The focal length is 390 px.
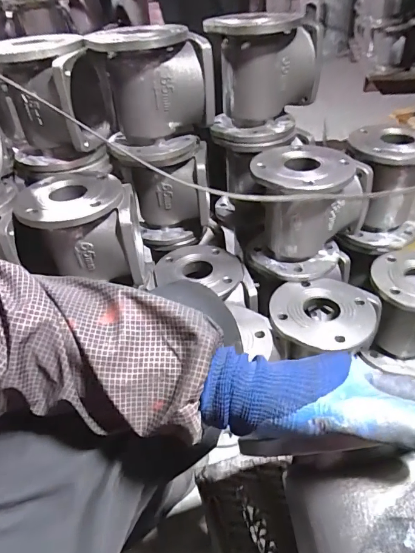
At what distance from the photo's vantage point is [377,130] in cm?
76.6

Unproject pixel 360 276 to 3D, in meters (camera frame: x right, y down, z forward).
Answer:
(0.356, 0.002, 0.908)

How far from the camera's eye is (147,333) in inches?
10.56

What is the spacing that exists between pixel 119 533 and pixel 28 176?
673 millimetres

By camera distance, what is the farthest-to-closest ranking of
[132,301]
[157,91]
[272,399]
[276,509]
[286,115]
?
[286,115] > [157,91] > [276,509] > [132,301] > [272,399]

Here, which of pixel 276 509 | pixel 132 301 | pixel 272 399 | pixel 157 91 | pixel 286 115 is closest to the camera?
pixel 272 399

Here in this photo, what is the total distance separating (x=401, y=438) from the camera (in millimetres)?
224

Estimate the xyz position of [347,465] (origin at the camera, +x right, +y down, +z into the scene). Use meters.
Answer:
(0.101, 0.137, 0.274)

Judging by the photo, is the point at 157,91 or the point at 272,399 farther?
the point at 157,91

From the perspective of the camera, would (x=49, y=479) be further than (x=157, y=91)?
No

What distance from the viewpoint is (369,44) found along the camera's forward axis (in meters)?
2.24

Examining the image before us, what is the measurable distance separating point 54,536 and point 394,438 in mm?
261

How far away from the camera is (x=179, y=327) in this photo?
0.26 meters

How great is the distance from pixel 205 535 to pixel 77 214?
0.55 metres

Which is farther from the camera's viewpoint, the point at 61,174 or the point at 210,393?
the point at 61,174

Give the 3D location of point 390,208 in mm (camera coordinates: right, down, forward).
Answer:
(356, -132, 766)

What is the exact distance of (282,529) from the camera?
42.6 cm

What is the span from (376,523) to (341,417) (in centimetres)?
8.8

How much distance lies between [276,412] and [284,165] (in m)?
0.52

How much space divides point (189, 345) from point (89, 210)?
17.26 inches

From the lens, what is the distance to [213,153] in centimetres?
83.8

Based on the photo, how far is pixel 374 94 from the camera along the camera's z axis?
2059 mm

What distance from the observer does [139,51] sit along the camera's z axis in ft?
2.07
